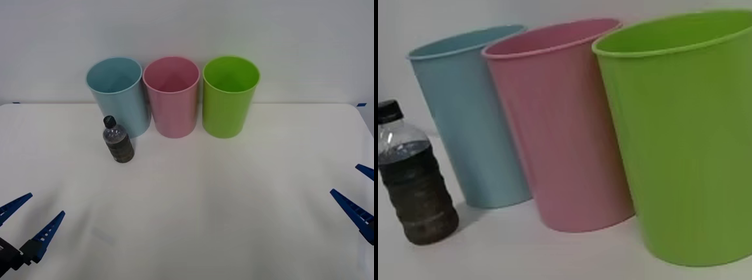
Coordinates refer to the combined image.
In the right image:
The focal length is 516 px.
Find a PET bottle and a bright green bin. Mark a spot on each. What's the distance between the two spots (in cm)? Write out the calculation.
PET bottle: pixel (412, 181), depth ≈ 62.5 cm
Bright green bin: pixel (698, 133), depth ≈ 44.7 cm
Gap in the image plane ≈ 33.2 cm
Depth gap = 62.5 - 44.7 = 17.8 cm
Distance = √(gap in the image plane² + depth gap²) = √(33.2² + 17.8²) = 37.7 cm
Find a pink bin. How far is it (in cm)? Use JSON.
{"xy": [566, 125], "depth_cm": 54.6}
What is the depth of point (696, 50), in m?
0.41
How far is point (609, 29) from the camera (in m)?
0.63
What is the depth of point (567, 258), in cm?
57.3
